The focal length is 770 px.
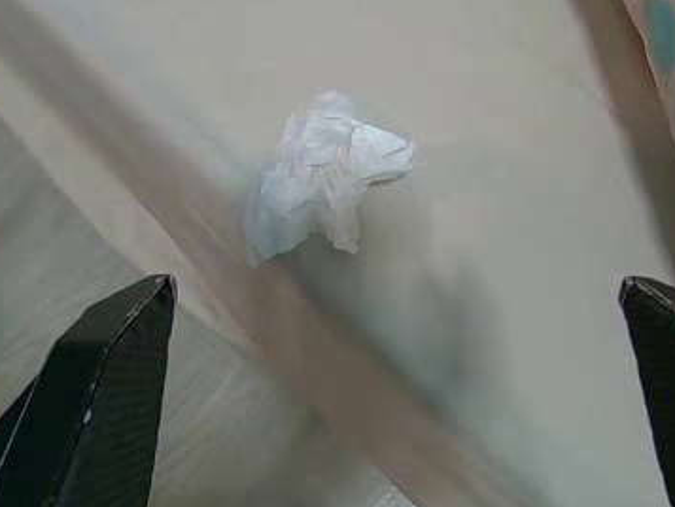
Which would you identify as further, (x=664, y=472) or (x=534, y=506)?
(x=534, y=506)

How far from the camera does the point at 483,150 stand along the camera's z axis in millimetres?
325

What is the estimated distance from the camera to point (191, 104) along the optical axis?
34.3cm

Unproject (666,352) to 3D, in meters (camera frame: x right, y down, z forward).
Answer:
(0.042, 0.013, 0.100)

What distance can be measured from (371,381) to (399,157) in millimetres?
100

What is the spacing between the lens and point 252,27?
1.149ft

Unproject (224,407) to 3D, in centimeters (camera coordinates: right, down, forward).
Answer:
(-10.5, 14.2, 72.9)

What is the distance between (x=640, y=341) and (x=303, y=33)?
0.269 m

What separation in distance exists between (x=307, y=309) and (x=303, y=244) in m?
0.033

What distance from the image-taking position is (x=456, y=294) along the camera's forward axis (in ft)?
1.020

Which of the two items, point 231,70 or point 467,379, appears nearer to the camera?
point 467,379

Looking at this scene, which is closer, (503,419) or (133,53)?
(503,419)

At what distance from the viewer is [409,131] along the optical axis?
0.328 metres

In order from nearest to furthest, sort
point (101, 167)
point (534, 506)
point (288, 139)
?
point (534, 506) < point (288, 139) < point (101, 167)

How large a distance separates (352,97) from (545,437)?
159 millimetres

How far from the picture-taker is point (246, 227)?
32.3cm

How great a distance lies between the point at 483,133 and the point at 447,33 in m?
0.051

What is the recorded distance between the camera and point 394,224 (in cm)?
31.6

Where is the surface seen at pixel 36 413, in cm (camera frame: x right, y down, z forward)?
(-3.0, 1.6, 7.8)

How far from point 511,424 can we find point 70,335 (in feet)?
0.775

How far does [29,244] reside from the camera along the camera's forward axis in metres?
0.829

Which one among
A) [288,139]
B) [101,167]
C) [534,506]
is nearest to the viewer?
[534,506]

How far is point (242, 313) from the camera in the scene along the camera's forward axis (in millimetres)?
442
